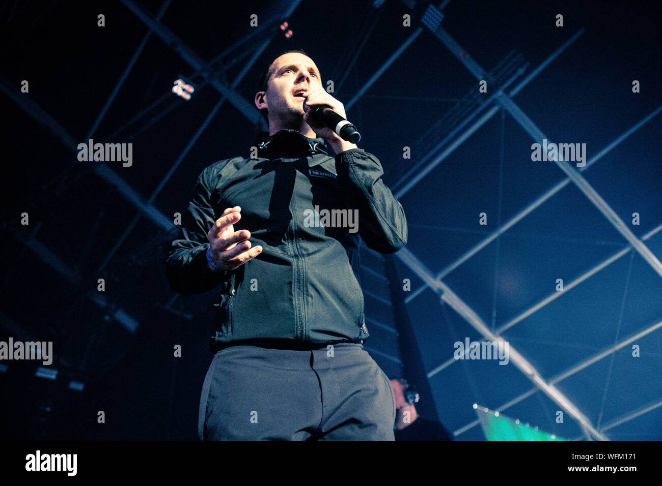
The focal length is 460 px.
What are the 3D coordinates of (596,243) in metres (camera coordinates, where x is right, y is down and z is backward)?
(2.67, 0.00, -4.59)

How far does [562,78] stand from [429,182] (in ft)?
4.89

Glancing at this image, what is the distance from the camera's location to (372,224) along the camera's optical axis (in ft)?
4.82

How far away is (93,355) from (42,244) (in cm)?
111

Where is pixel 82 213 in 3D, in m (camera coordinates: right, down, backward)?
(-2.26, -0.27, -4.16)

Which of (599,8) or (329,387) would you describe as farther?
(599,8)

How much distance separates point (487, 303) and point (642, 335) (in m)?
1.55

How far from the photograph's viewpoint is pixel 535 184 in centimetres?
450

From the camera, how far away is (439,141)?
4.40 meters

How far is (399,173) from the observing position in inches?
178

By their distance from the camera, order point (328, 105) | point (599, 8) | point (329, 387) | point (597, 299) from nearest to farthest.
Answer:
point (329, 387) → point (328, 105) → point (599, 8) → point (597, 299)

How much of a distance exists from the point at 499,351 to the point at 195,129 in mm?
4164

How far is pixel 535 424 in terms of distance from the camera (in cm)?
548

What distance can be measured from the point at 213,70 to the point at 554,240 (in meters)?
3.62

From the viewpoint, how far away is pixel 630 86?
4.02m

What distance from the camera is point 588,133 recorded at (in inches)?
168

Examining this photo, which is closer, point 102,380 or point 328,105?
point 328,105

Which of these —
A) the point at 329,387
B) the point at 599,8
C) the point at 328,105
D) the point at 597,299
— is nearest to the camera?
the point at 329,387

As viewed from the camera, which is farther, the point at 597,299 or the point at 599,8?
the point at 597,299

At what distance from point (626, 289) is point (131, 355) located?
4885mm

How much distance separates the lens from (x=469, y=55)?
4.06 metres

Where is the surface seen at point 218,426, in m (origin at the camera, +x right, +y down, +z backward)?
(-0.28, 0.46, -1.15)

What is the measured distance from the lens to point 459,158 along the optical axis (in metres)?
4.56
